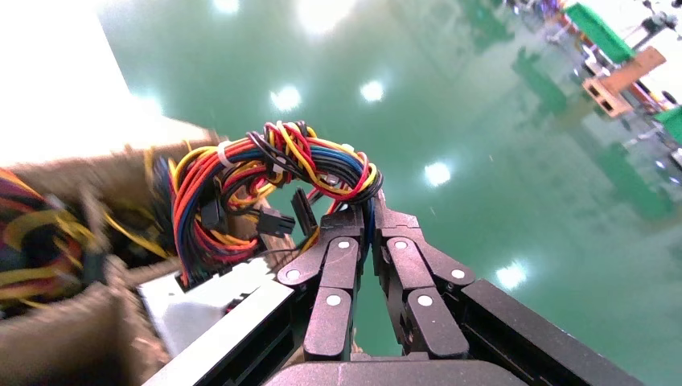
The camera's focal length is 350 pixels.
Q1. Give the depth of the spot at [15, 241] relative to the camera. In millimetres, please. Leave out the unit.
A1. 199

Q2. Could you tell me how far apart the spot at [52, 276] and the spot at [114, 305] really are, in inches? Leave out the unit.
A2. 1.5

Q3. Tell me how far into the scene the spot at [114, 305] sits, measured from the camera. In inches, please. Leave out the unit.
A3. 8.4

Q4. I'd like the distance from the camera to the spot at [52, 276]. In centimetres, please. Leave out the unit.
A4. 20.6

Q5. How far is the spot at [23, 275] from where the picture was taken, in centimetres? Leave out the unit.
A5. 19.7

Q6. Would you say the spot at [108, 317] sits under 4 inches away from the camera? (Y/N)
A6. N.

